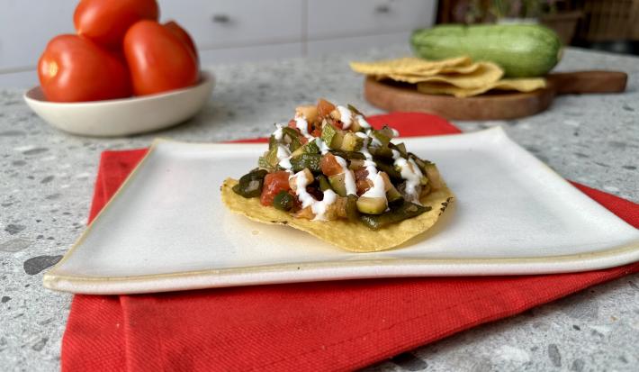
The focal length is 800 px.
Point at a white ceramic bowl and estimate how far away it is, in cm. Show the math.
Position in the image: (123, 111)
Edges: (31, 109), (208, 98)
Size in the image = √((208 − 31)² + (109 − 98)²) = 177 px
Actual size ≈ 15.1 cm
Distance = focal length × actual size / size in the image = 800 × 15.1 / 177 = 68.2 cm
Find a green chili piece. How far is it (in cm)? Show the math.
Position in the image: (393, 215)
Edges: (363, 222), (429, 206)
Size in the image = √((429 − 363)² + (222 − 206)²) = 68 px
Actual size ≈ 4.4 cm
Distance = focal length × actual size / size in the image = 800 × 4.4 / 68 = 51.8 cm
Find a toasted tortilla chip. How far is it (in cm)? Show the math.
Position in the image: (342, 227)
Edges: (223, 202), (432, 225)
Size in the image = √((432 − 223)² + (225 − 202)²) = 210 px
Actual size ≈ 13.1 cm
Distance = focal length × actual size / size in the image = 800 × 13.1 / 210 = 49.9 cm
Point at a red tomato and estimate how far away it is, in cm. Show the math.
Position in the image: (81, 71)
Edges: (38, 61), (130, 82)
Size in the image = √((130 − 38)² + (82 − 61)²) = 94 px
Actual size ≈ 8.0 cm
Distance = focal length × actual size / size in the image = 800 × 8.0 / 94 = 68.1 cm
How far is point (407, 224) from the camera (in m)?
0.503
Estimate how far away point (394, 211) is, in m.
0.514
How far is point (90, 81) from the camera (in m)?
0.674
